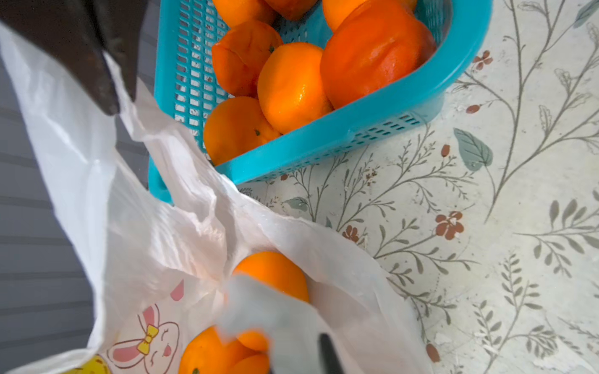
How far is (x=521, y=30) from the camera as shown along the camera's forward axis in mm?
183

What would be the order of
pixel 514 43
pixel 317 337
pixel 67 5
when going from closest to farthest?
pixel 67 5, pixel 317 337, pixel 514 43

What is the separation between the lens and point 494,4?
195 mm

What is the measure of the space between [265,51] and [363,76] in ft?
0.443

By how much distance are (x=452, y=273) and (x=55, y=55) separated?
0.703 ft

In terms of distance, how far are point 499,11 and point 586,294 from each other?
0.172 meters

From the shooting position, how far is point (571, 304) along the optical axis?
0.489 feet

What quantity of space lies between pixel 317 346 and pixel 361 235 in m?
0.153

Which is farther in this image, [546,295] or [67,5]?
[546,295]

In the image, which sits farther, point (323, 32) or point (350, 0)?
point (323, 32)

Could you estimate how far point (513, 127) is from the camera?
17.8cm

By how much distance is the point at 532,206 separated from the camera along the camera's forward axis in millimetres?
166

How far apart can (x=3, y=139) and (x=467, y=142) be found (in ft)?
1.797

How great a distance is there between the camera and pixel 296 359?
0.080 m

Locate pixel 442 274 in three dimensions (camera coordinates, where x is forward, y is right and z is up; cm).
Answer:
(19.0, 9.7, -5.6)

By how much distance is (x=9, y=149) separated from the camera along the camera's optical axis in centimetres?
39.1

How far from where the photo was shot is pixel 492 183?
18.0 centimetres

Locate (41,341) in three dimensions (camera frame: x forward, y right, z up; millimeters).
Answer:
(496, -452, -253)

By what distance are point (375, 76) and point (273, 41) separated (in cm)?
14.7

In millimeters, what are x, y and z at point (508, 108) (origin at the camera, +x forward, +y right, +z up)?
(181, 135, 47)

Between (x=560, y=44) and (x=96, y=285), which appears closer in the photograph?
(x=96, y=285)

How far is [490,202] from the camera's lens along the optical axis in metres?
0.179

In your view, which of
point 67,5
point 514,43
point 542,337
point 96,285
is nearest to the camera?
point 67,5
